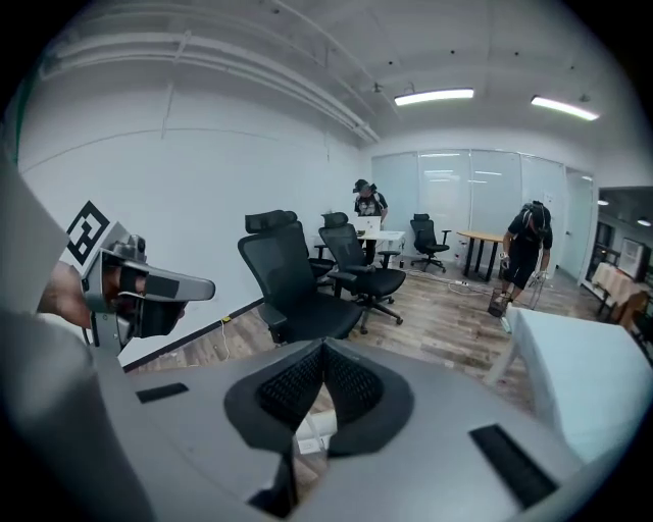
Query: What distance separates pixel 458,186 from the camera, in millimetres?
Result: 2254 mm
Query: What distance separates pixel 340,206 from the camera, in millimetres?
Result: 2815 mm
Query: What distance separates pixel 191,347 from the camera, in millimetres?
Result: 1132 mm
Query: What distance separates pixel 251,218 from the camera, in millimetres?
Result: 1004 mm
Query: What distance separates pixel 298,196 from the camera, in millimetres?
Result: 2086 mm
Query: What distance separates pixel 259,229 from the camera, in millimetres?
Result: 1033 mm
